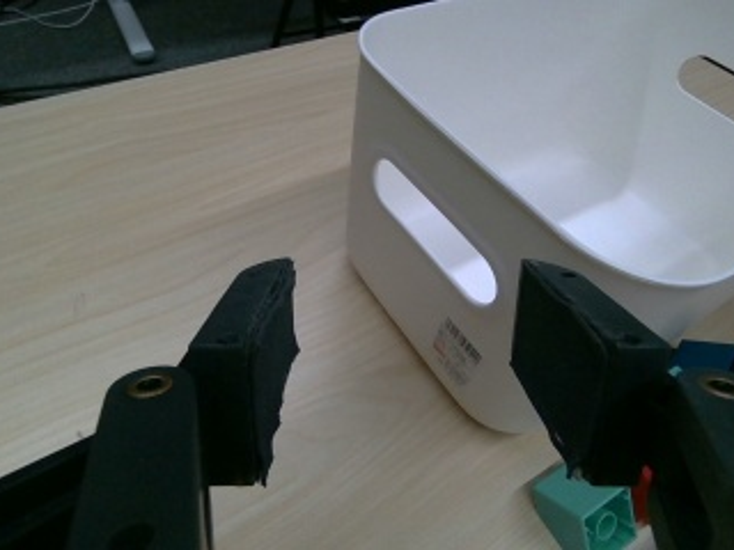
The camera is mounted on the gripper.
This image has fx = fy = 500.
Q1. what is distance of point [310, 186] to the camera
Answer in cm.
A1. 36.9 centimetres

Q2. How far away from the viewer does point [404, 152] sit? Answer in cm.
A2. 20.8 centimetres

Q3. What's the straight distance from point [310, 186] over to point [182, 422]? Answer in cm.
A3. 32.0 centimetres

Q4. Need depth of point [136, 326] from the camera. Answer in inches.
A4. 11.1 inches

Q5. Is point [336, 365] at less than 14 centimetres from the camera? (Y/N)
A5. N

